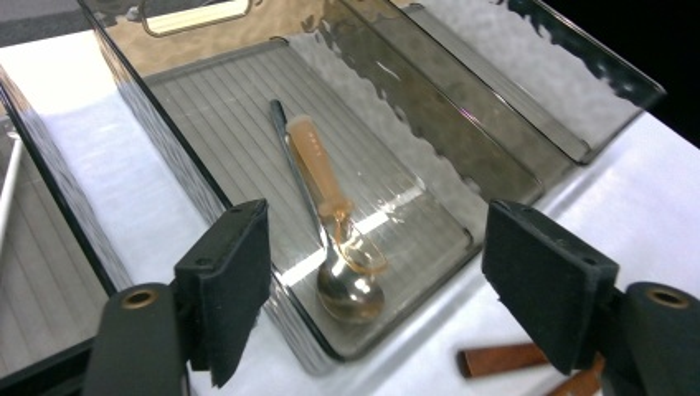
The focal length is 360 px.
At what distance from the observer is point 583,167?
21.8 centimetres

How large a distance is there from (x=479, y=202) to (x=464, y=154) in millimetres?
35

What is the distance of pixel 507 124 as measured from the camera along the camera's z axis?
239 mm

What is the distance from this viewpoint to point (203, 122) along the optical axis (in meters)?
0.266

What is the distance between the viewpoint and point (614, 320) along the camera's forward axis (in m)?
0.064

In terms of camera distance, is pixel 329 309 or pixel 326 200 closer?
pixel 329 309

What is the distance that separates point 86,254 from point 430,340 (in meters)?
0.184

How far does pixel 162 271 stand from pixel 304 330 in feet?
0.359

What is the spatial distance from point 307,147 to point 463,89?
0.385ft

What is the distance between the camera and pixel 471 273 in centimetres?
24.9

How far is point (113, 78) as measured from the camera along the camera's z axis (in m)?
0.273

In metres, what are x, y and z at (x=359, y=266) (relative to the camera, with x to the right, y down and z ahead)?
(0.007, 0.043, 0.225)

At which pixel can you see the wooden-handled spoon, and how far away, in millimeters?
[334,223], 244 millimeters

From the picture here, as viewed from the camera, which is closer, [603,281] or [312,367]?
[603,281]

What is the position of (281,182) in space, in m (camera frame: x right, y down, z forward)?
(-0.047, -0.011, 0.254)

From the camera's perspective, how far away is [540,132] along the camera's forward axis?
0.738 feet

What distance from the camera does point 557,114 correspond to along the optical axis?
35.5 centimetres

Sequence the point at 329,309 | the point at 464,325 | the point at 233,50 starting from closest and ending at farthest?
the point at 329,309, the point at 464,325, the point at 233,50
